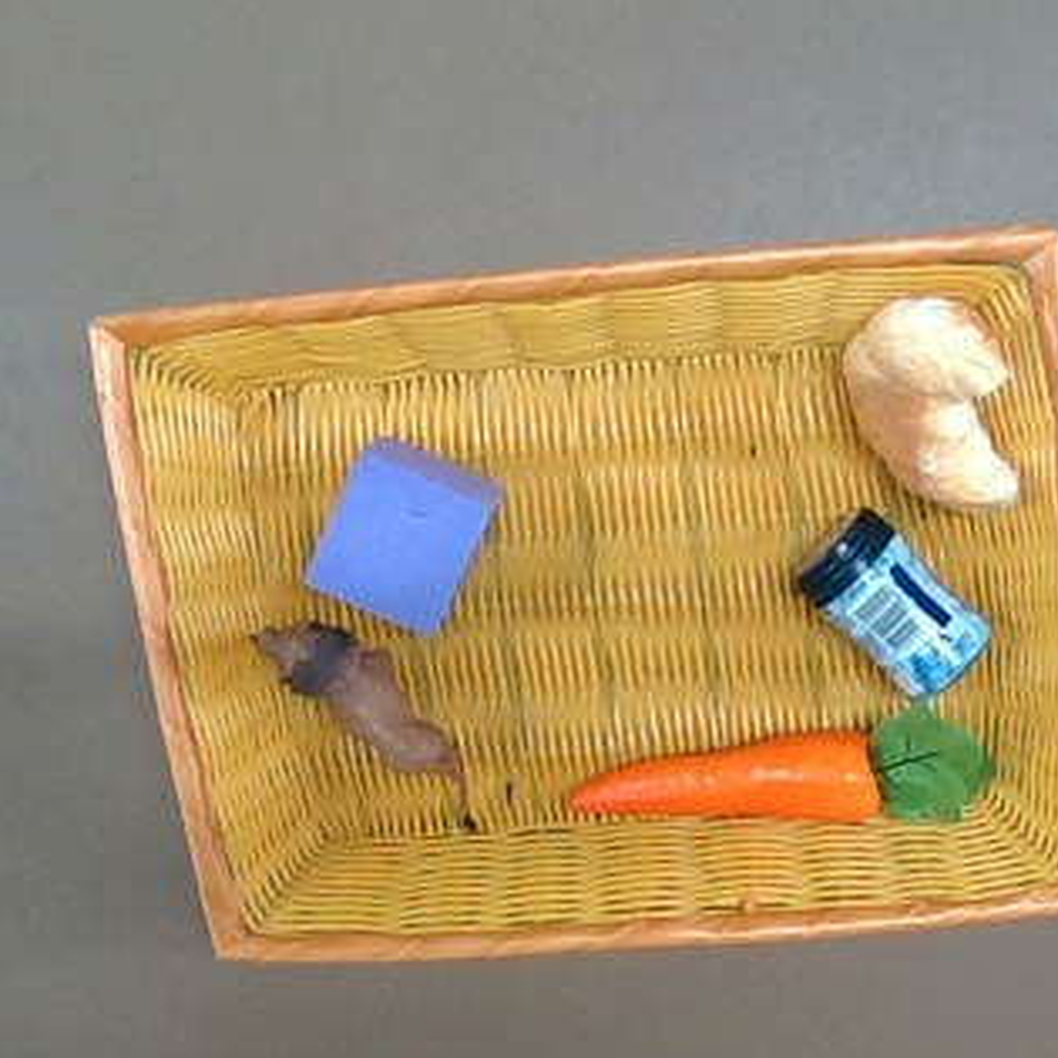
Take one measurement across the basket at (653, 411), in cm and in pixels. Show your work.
Actual size: about 28.4 cm
Edges: (579, 270), (640, 946)
Size in pixels = sqrt((640 - 579)^2 + (946 - 270)^2) = 679 px
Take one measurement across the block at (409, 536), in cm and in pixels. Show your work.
Actual size: about 5.9 cm
Edges: (337, 505), (470, 563)
Size in pixels = sqrt((470 - 337)^2 + (563 - 505)^2) = 145 px
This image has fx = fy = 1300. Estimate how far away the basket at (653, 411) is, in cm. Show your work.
Distance from the camera = focal length * actual size / size in pixels = 1300 * 28.4 / 679 = 54.4 cm
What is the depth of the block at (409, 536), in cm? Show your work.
Distance from the camera = focal length * actual size / size in pixels = 1300 * 5.9 / 145 = 52.9 cm
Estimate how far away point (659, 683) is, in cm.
60.4
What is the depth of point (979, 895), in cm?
56.0
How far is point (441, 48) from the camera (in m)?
0.565
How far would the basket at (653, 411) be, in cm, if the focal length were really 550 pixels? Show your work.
Distance from the camera = focal length * actual size / size in pixels = 550 * 28.4 / 679 = 23.0 cm
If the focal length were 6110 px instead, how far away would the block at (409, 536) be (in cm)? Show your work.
Distance from the camera = focal length * actual size / size in pixels = 6110 * 5.9 / 145 = 248.6 cm
